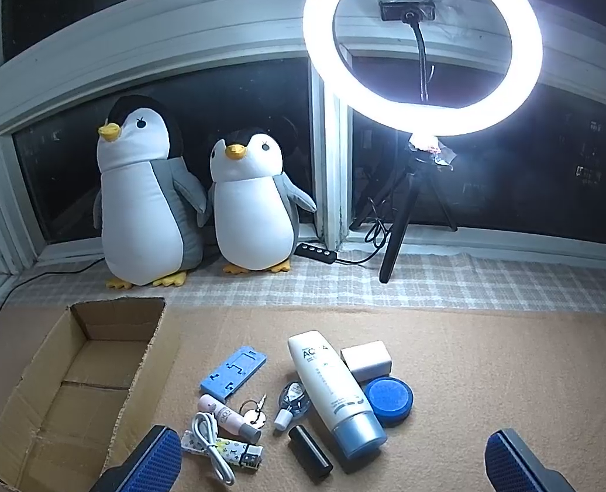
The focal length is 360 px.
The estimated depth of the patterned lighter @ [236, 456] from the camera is 27.3 cm.
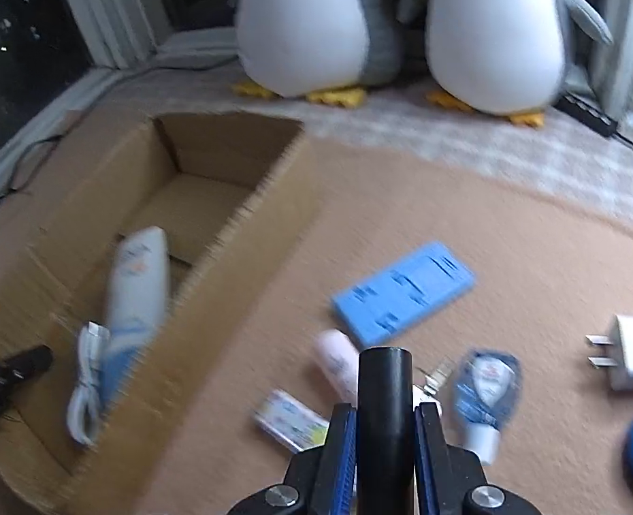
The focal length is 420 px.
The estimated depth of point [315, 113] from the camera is 38.2 cm.
